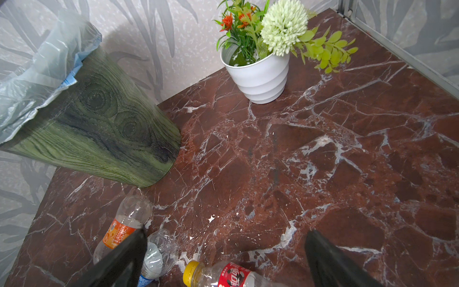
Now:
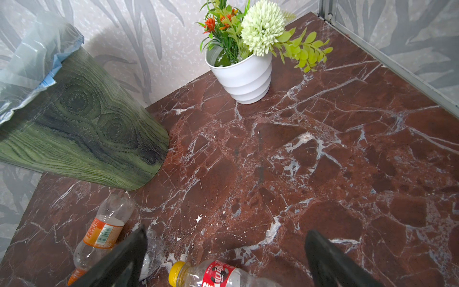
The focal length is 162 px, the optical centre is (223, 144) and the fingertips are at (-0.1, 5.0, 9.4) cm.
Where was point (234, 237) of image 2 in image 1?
[248, 239]
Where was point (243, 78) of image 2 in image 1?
[259, 78]
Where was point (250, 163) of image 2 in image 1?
[264, 165]
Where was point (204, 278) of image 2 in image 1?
[219, 280]
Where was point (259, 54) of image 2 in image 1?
[279, 53]
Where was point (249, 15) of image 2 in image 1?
[270, 14]
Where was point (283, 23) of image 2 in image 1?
[306, 22]
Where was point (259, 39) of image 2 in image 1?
[280, 38]
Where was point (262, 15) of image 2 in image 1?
[285, 14]
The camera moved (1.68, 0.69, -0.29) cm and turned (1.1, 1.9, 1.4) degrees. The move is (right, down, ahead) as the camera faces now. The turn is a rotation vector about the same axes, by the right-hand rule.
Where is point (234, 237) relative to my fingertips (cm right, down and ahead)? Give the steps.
Same point in image 1: (248, 239)
Lens distortion: small
Without the rotation = (248, 239) rotated by (-1.1, -1.9, -1.4) degrees = (245, 242)
Shift in x = 245 - 234 = 11 px
Pixels from centre = 245 - 223 = 22 px
Depth = (focal length * move right - pixels from centre * move ahead) / shift = (162 * 1.68 - 22 * (-0.29)) / 11 = (272.16 - (-6.38)) / 11 = 278.54 / 11 = 25.3 cm
Right of the camera ~ 1.7 cm
Down from the camera ~ 13.6 cm
From the fingertips = (right, down, depth) - fingertips = (1.7, 13.6, 25.3) - (-0.1, 5.0, 9.4) = (1.8, 8.6, 15.9) cm
Between the fingers? no
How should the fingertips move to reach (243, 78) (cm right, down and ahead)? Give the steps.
Same point in image 1: (259, 78)
Lens distortion: small
Without the rotation = (259, 78) rotated by (-1.1, -1.9, -1.4) degrees = (252, 81)
Shift in x = 252 - 243 = 9 px, too small to triangulate
Depth by eye ~ 29.9 cm
Right of the camera ~ 3.7 cm
Down from the camera ~ -11.4 cm
From the fingertips = (right, down, depth) - fingertips = (3.7, -11.4, 29.9) - (-0.1, 5.0, 9.4) = (3.8, -16.4, 20.5) cm
Between the fingers? no
